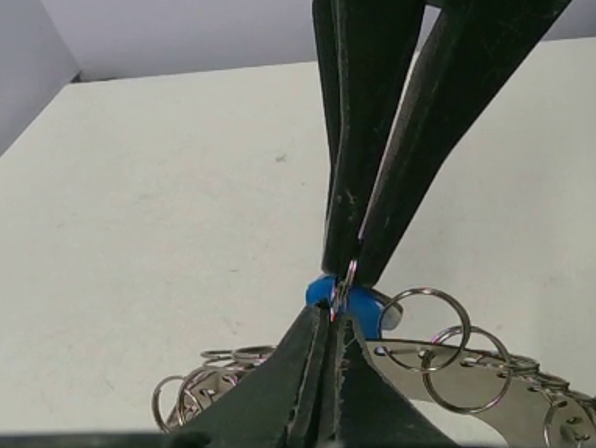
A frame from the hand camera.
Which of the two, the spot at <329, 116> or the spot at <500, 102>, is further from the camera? The spot at <500, 102> is further.
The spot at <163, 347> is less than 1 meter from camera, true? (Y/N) Y.
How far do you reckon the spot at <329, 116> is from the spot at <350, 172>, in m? My estimate is 0.026 meters.
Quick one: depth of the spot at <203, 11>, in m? Looks like 0.804 meters.
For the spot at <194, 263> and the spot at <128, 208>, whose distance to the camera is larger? I'd go with the spot at <128, 208>.
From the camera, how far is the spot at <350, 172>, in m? Its depth is about 0.132 meters.
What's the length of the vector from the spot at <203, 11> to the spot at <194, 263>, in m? ~0.402 meters
